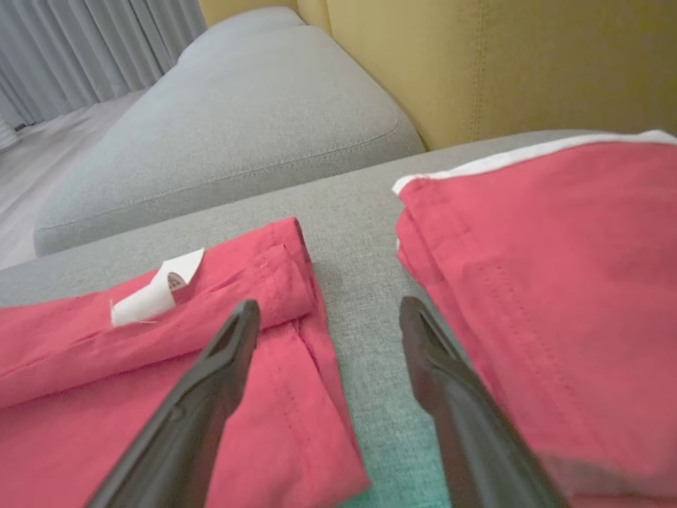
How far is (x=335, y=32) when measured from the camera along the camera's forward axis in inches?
44.80

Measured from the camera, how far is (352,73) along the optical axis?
613 millimetres

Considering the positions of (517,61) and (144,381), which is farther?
(517,61)

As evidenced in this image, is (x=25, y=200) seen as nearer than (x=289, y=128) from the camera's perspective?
No

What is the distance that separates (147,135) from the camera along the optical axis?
1.690ft

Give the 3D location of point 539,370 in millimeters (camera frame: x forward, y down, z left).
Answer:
(94, 32, -55)

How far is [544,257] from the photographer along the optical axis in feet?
0.378

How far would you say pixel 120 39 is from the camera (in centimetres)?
283.0

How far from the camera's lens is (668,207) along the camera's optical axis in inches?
4.81

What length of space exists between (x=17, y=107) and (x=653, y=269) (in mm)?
4260

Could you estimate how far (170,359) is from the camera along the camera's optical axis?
145 millimetres

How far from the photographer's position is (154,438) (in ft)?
0.207

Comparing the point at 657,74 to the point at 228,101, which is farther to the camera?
the point at 228,101

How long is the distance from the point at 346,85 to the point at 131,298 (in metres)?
0.500

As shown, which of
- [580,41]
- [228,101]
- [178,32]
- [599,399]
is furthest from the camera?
[178,32]

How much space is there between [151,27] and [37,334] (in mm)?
3524

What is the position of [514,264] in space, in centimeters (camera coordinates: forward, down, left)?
(11.7, 0.4, -5.8)

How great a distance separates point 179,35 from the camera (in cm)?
289.3

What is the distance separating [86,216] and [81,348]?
14.52 inches

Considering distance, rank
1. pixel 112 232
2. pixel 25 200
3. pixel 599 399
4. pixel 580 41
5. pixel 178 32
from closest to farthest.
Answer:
pixel 599 399
pixel 580 41
pixel 112 232
pixel 25 200
pixel 178 32

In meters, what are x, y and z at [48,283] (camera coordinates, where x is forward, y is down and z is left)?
(0.233, 0.021, 0.206)

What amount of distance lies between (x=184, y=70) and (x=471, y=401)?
101.5cm

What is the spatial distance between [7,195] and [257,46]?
5.330ft
